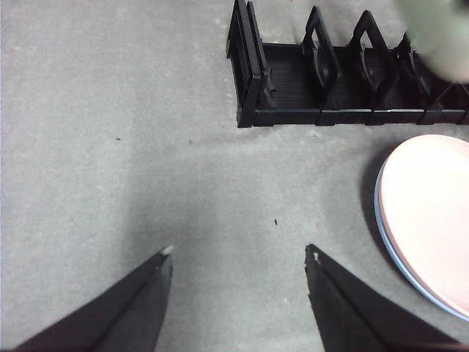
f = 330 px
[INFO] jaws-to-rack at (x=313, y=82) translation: 9.0 cm to the right; 3.5 cm up; 32.5 cm forward
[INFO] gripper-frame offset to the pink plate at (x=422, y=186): 20.6 cm to the right; 7.3 cm down; 24.7 cm forward
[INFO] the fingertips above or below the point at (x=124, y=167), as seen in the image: below
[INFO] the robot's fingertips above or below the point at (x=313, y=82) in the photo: below
